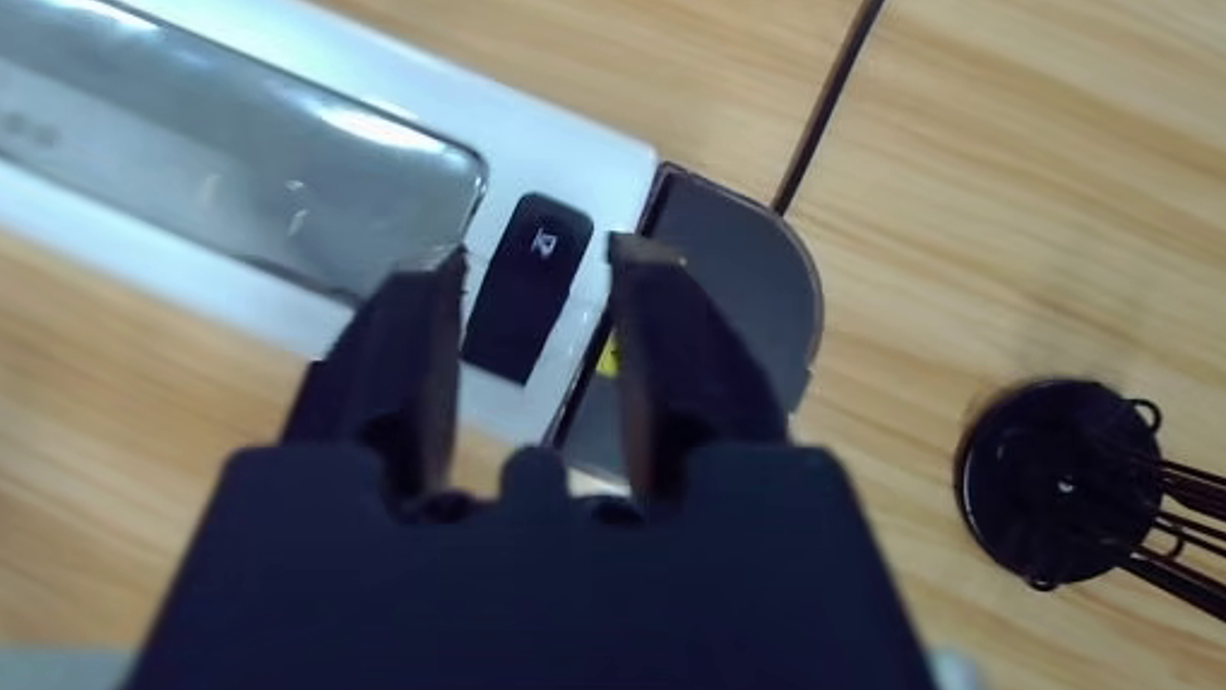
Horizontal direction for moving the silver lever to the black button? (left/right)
Right
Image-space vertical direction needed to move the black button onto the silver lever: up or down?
Up
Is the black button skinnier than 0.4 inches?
Nope
